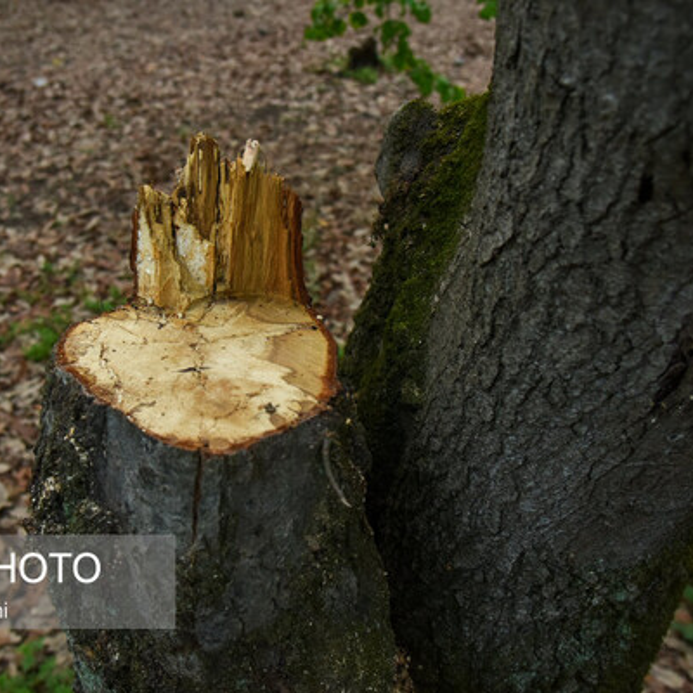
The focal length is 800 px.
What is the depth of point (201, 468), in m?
0.557
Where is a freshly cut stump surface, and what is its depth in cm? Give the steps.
Location: (205, 368)
Edge pixels: (59, 364), (333, 375)
Size in pixels = √((333 − 59)² + (375 − 364)²) = 274 px
Physical size ≈ 22.3 cm
Distance = focal length × physical size ÷ size in pixels = 800 × 22.3 ÷ 274 = 65.1 cm
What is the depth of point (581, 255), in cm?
50.3
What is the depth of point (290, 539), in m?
0.595
